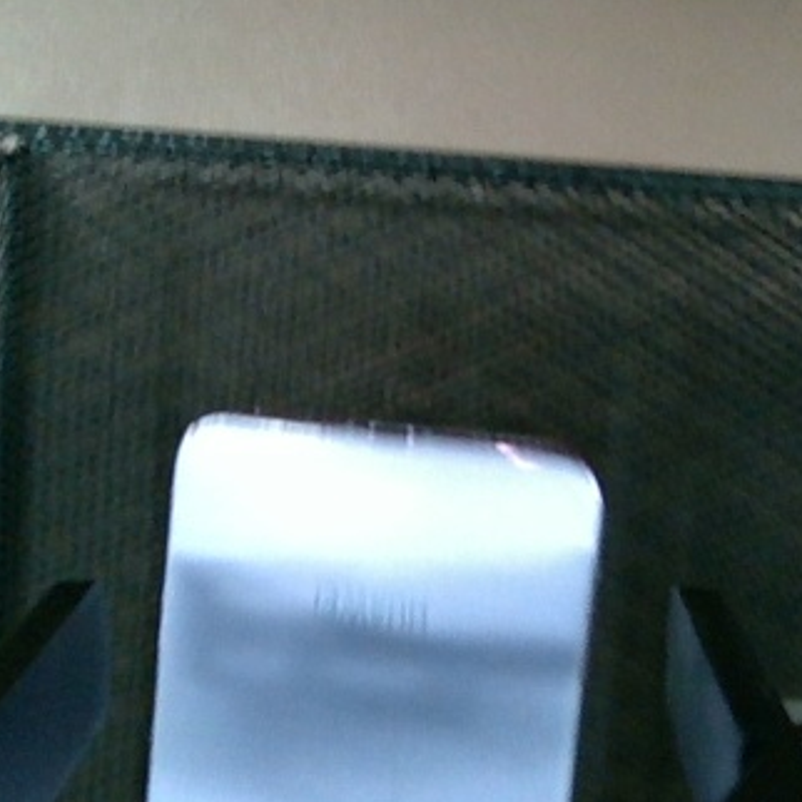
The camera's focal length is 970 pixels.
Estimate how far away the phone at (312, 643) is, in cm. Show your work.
Real size ≈ 7.2 cm
Edge pixels: (159, 631), (584, 665)
Size in the image = sqrt((584 - 159)^2 + (665 - 631)^2) = 426 px
Distance from the camera = focal length * real size / size in the image = 970 * 7.2 / 426 = 16.4 cm
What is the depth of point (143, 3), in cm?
24.6
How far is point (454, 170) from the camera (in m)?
0.210
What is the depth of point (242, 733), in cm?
16.3
